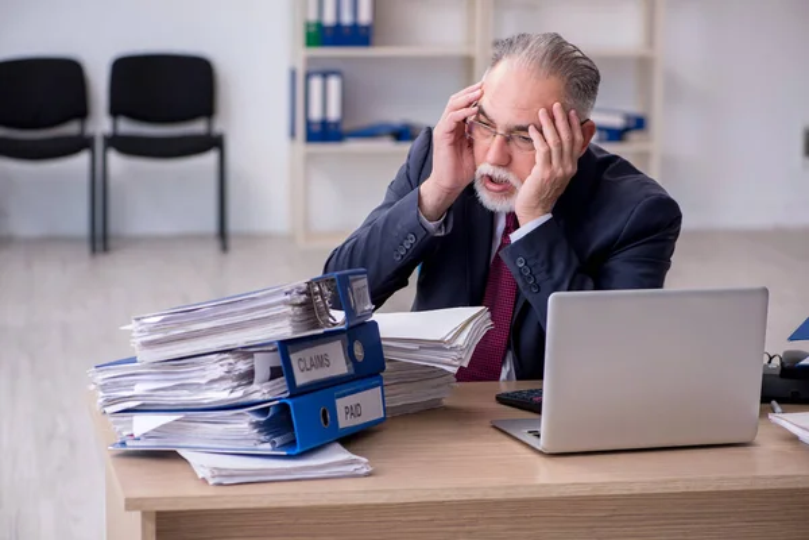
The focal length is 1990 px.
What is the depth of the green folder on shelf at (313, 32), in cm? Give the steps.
Opposite edges: (313, 20), (313, 46)
Actual span: about 12.1 cm
Span in pixels = 46 - 20 = 26 px
Depth = focal length * actual span / span in pixels = 1990 * 12.1 / 26 = 926.1 cm
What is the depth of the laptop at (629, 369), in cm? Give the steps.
Opposite edges: (491, 422), (759, 416)
Actual span: about 38.5 cm
Span in pixels = sqrt((759 - 491)^2 + (422 - 416)^2) = 268 px
Depth = focal length * actual span / span in pixels = 1990 * 38.5 / 268 = 285.9 cm
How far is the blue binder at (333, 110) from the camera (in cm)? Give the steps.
Opposite edges: (333, 71), (334, 141)
Actual span: about 32.8 cm
Span in pixels = sqrt((334 - 333)^2 + (141 - 71)^2) = 70 px
Depth = focal length * actual span / span in pixels = 1990 * 32.8 / 70 = 932.5 cm
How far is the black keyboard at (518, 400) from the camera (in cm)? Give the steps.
Opposite edges: (495, 399), (542, 399)
Actual span: about 8.0 cm
Span in pixels = 542 - 495 = 47 px
Depth = focal length * actual span / span in pixels = 1990 * 8.0 / 47 = 338.7 cm
